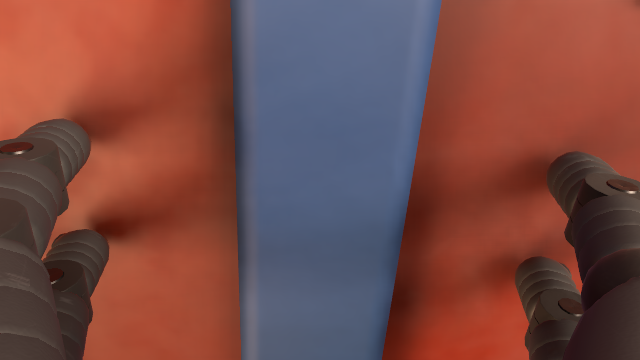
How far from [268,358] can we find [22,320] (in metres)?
0.100

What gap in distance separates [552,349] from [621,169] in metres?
0.066

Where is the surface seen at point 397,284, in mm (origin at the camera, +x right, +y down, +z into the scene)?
(28, 38, 158)

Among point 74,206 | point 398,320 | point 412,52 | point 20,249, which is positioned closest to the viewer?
point 20,249

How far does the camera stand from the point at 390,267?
0.130 metres

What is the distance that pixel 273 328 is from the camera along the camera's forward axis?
139 mm

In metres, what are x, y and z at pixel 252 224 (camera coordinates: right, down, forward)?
(-0.019, 0.012, 0.123)

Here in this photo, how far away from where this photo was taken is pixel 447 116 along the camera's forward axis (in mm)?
130

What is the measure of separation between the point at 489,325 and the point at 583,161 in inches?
3.06

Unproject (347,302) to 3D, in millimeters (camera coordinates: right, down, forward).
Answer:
(8, 38, 134)

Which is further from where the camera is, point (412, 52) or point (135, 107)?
point (135, 107)

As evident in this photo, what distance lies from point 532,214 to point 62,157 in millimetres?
140

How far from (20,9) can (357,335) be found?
0.135 meters

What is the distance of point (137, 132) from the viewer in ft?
0.439

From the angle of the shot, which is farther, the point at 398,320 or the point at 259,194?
the point at 398,320

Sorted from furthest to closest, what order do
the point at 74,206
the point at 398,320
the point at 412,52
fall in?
the point at 398,320
the point at 74,206
the point at 412,52

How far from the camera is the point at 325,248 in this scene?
0.125 meters

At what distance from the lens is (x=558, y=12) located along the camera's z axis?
4.62 inches

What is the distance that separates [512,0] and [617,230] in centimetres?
6.6

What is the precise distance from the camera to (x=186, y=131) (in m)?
0.133

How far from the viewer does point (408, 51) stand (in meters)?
0.101

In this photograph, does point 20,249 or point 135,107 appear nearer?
point 20,249

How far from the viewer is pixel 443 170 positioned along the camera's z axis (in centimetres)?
13.8
